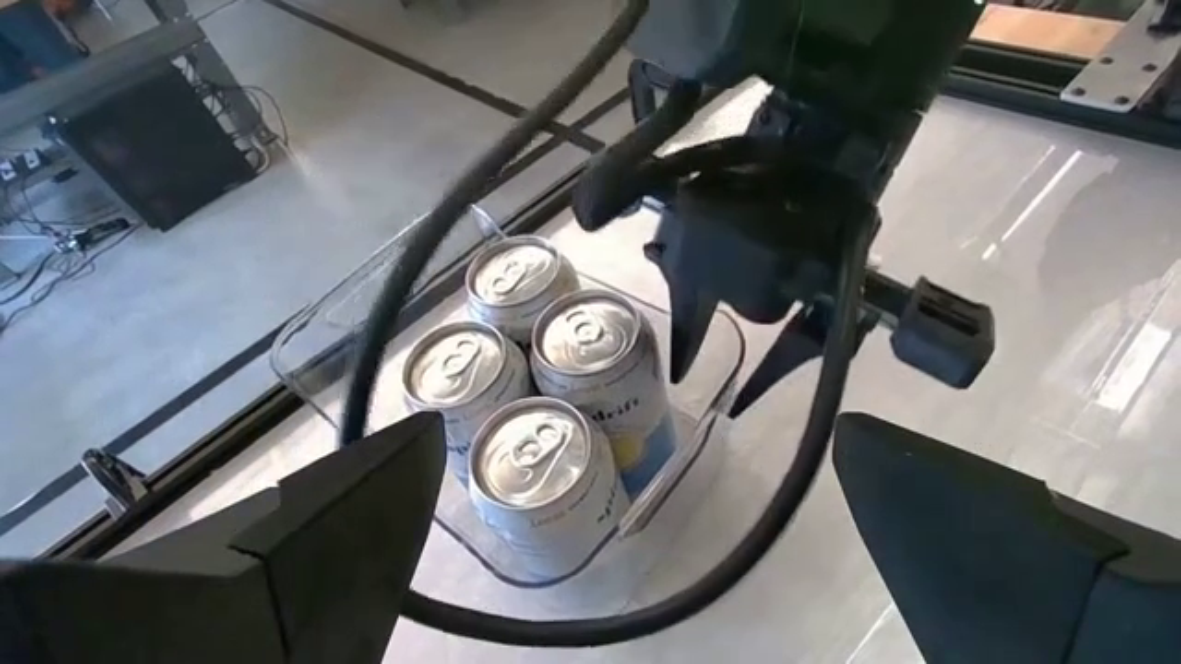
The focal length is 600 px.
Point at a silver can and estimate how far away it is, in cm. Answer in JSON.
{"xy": [523, 275], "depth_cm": 33.5}
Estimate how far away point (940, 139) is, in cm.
52.4
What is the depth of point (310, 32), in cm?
359.8
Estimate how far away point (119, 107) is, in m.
2.182
